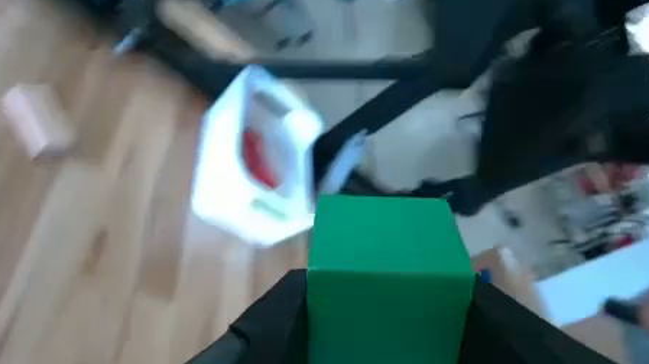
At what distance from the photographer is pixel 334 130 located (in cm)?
70.5

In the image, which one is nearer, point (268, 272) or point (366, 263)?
point (366, 263)

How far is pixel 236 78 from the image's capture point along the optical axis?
602mm

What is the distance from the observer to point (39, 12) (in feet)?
1.651

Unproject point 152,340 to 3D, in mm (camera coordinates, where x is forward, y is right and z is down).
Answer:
(400, -149, 138)

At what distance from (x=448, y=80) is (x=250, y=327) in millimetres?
81

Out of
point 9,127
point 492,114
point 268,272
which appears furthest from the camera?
point 268,272

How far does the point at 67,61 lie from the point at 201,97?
17.7cm

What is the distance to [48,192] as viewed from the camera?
40.2 cm

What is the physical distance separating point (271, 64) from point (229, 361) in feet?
1.978

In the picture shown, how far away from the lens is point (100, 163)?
0.459 meters

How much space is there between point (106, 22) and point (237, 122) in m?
0.199

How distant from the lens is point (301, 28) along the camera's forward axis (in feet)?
9.073

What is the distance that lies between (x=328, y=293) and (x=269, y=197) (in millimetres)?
420

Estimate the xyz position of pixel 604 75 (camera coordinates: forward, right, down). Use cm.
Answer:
(16.1, 9.7, -3.7)

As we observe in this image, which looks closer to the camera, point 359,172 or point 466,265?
point 466,265

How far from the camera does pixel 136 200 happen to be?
46.9cm

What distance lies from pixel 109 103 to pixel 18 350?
0.275 m

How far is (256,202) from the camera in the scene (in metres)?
0.509

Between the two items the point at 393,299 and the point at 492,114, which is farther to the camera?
the point at 492,114

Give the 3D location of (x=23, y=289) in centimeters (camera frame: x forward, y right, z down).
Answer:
(34.6, -22.4, 8.0)

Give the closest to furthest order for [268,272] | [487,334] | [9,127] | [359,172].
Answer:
[487,334], [9,127], [268,272], [359,172]

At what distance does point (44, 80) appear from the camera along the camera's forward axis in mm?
460
